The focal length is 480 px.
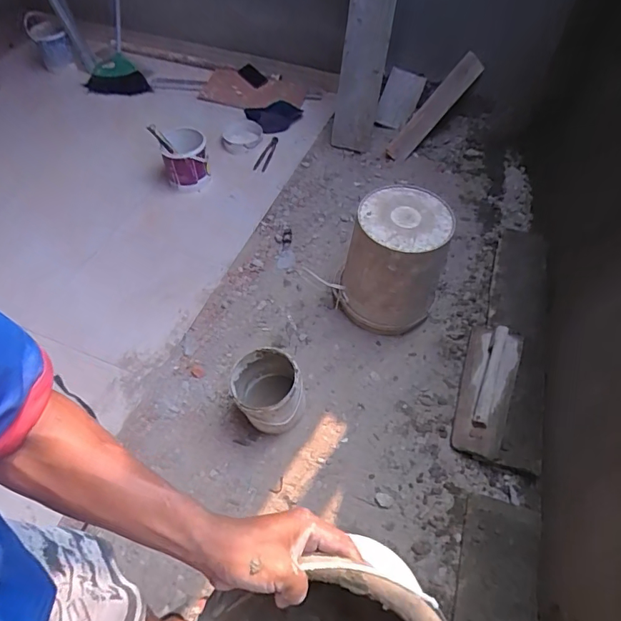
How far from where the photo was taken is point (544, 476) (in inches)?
47.36

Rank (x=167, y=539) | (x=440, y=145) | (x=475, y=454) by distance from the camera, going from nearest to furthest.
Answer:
(x=167, y=539) < (x=475, y=454) < (x=440, y=145)

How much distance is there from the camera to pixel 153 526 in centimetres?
38.2

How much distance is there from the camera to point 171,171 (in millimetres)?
1728

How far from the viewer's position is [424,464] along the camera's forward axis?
1228 millimetres

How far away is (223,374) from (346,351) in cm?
37.3

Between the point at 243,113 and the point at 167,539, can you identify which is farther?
the point at 243,113

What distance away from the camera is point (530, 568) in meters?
1.055

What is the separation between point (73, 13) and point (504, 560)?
255.8cm

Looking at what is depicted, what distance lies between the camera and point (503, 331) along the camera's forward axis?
4.485 ft

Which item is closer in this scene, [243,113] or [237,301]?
[237,301]

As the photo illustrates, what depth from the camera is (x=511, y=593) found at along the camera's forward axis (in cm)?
104.5

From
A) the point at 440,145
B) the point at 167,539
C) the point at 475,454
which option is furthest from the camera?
the point at 440,145

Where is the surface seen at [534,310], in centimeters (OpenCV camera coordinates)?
(63.4, 0.0, 135.9)

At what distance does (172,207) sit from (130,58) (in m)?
0.970

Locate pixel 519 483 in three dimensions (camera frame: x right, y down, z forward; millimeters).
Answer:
(536, 444, 1229)

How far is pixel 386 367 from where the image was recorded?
4.544 feet

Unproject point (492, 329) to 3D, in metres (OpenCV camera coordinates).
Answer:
(0.536, 0.055, 1.410)

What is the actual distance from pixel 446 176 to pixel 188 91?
3.811 feet

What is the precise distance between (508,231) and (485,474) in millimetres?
812

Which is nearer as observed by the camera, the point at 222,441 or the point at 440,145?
the point at 222,441

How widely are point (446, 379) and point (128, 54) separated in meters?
2.077

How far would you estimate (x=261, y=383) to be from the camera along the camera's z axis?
136.9 cm
